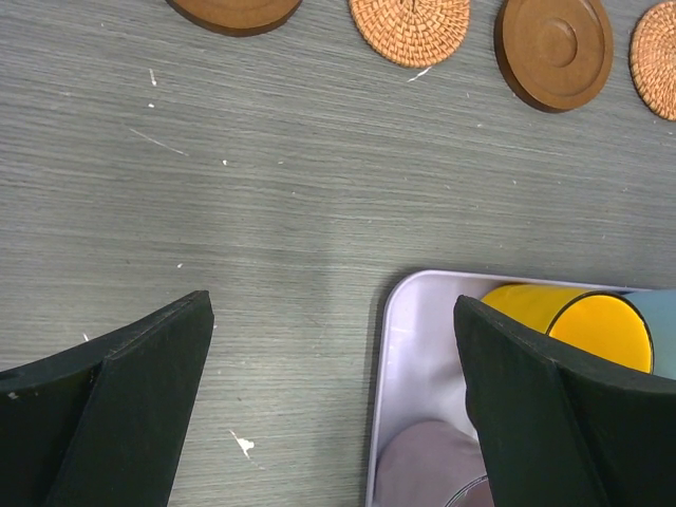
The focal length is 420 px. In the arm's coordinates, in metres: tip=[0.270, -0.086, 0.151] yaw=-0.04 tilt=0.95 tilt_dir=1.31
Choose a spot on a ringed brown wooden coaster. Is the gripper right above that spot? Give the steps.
Ringed brown wooden coaster: at (552, 42)
Going straight down, the gripper lands at: (276, 286)
Error right in the image ≈ 0.218 m
Error up in the image ≈ 0.197 m
Image right, in the arm's axes = (cos(yaw), sin(yaw)) = (cos(-0.04), sin(-0.04)) = (0.999, -0.040)
Image up, in the arm's axes = (-sin(yaw), cos(yaw)) = (0.040, 0.999)
Move = error right × image right + error up × image up = 0.218 × (0.999, -0.040) + 0.197 × (0.040, 0.999) = (0.226, 0.188) m
Goal = tip + move = (0.270, -0.086) + (0.226, 0.188) = (0.496, 0.102) m
Length of the move = √(0.226² + 0.188²) = 0.294 m
Lined up (within 0.02 m)? 0.294 ≥ 0.02, so no
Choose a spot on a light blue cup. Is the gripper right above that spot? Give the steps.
Light blue cup: at (656, 305)
Going straight down, the gripper lands at: (276, 286)
Error right in the image ≈ 0.286 m
Error up in the image ≈ -0.015 m
Image right, in the arm's axes = (cos(yaw), sin(yaw)) = (cos(-0.04), sin(-0.04)) = (0.999, -0.040)
Image up, in the arm's axes = (-sin(yaw), cos(yaw)) = (0.040, 0.999)
Move = error right × image right + error up × image up = 0.286 × (0.999, -0.040) + (-0.015) × (0.040, 0.999) = (0.285, -0.026) m
Goal = tip + move = (0.270, -0.086) + (0.285, -0.026) = (0.555, -0.112) m
Length of the move = √(0.285² + (-0.026)²) = 0.286 m
Lined up (within 0.02 m)? 0.286 ≥ 0.02, so no
